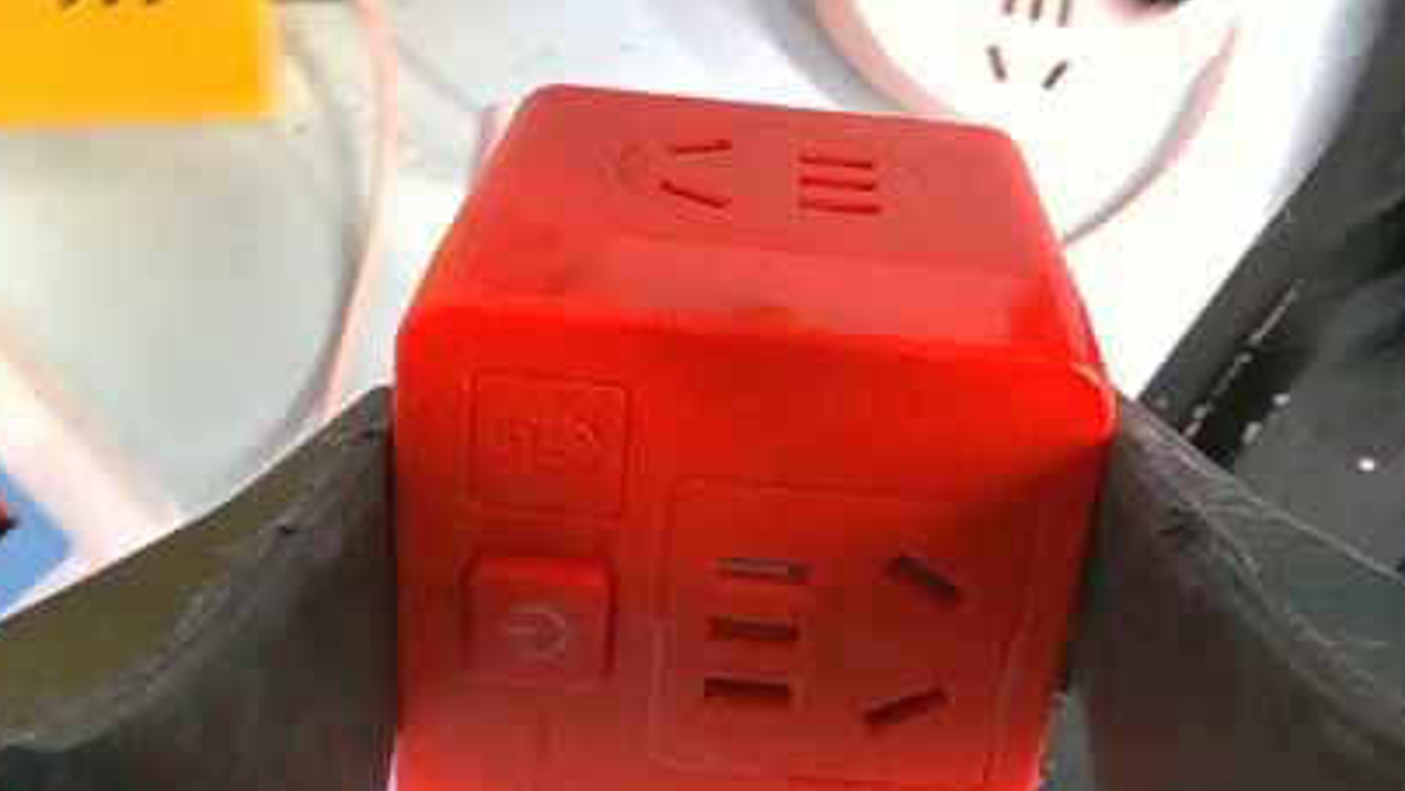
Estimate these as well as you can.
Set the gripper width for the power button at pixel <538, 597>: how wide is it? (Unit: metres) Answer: about 0.012 metres
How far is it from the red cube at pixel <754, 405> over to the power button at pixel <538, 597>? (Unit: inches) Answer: about 1.0 inches
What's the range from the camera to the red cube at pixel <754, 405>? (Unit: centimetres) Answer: about 12.0 centimetres
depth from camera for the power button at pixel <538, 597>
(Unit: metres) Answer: about 0.125 metres
